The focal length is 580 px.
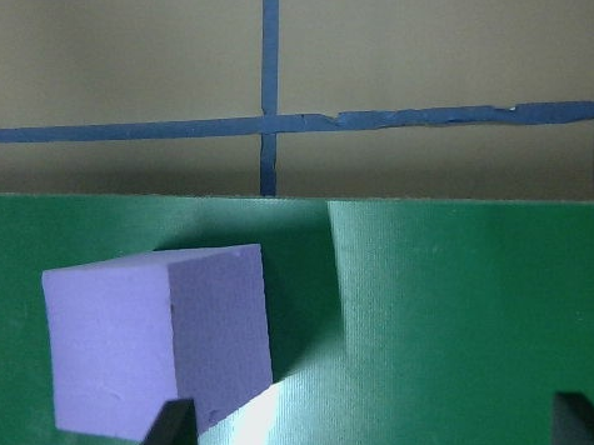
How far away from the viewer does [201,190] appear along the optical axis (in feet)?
1.135

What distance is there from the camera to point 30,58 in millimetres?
403

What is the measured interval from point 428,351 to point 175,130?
0.209 m

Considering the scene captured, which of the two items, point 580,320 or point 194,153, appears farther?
point 194,153

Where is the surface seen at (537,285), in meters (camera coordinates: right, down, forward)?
(0.086, 0.023, 0.203)

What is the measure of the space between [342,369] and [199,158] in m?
0.165

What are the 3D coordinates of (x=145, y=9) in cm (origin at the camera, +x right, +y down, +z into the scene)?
(-9.4, -13.2, 35.9)

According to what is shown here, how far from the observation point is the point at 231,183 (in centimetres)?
33.6

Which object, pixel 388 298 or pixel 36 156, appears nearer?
pixel 388 298

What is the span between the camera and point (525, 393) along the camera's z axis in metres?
0.205

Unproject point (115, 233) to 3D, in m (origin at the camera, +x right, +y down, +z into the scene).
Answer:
(-0.087, 0.005, 0.285)

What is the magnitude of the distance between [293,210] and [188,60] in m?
0.152

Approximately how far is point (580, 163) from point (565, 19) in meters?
0.066

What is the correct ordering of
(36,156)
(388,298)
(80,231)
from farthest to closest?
(36,156)
(80,231)
(388,298)

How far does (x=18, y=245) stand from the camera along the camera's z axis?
311mm

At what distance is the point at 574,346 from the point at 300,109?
184mm

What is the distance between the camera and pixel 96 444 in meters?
0.289

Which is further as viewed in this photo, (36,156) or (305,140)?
(36,156)

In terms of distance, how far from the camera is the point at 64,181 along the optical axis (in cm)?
39.4

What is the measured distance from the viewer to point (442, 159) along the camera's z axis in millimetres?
282

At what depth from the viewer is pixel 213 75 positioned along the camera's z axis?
0.339m

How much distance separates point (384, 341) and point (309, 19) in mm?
180

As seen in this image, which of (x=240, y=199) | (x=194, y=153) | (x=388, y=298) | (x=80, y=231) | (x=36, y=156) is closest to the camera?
(x=388, y=298)
